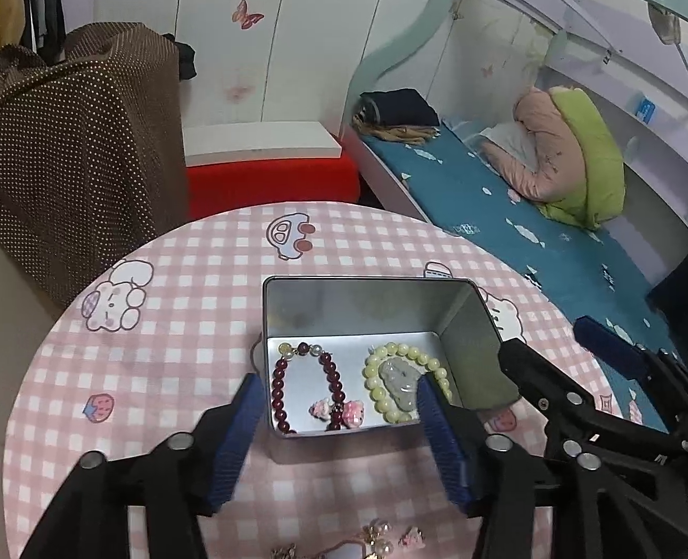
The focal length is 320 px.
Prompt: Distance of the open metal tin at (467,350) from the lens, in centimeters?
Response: 22.1 centimeters

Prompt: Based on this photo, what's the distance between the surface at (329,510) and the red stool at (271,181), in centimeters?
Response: 116.0 centimeters

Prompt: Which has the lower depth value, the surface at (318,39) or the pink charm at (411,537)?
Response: the pink charm at (411,537)

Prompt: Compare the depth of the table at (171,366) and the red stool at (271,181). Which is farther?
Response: the red stool

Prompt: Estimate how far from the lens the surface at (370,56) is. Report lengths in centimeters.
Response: 120.5 centimeters

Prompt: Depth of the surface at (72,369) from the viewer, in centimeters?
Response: 17.6 centimeters

